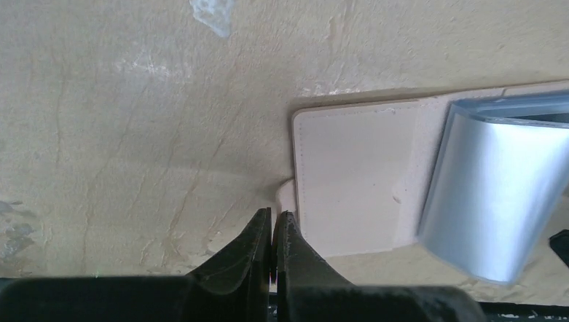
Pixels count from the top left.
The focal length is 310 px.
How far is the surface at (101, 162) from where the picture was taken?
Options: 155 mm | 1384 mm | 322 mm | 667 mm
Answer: 155 mm
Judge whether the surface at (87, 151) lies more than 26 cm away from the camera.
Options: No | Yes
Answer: No
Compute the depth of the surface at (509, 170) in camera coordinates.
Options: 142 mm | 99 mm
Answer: 142 mm
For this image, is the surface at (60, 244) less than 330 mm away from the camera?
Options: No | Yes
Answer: Yes
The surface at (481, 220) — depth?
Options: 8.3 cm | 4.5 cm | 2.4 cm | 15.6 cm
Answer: 15.6 cm
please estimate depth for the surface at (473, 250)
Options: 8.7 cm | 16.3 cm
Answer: 16.3 cm
